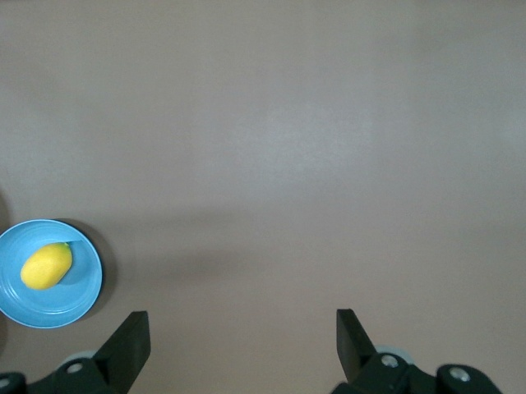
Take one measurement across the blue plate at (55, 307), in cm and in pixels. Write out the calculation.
Real size ~ 20.0 cm
Opposite edges: (51, 220), (51, 327)
Apparent size = 327 - 220 = 107 px
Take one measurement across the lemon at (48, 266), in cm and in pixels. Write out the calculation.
Real size ~ 6.1 cm
Opposite edges: (34, 252), (60, 278)
Apparent size = sqrt((60 - 34)**2 + (278 - 252)**2) = 37 px
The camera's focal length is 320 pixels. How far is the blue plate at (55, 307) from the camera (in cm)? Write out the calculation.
Depth = focal length * real size / apparent size = 320 * 20.0 / 107 = 59.8 cm
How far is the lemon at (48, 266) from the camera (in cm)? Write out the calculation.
Depth = focal length * real size / apparent size = 320 * 6.1 / 37 = 52.8 cm
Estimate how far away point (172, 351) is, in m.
0.61
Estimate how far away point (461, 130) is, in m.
0.60
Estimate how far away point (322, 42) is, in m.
0.58
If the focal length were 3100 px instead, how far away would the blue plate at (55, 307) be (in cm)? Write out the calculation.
Depth = focal length * real size / apparent size = 3100 * 20.0 / 107 = 579.4 cm
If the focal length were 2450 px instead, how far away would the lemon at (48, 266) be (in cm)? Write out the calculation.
Depth = focal length * real size / apparent size = 2450 * 6.1 / 37 = 403.9 cm
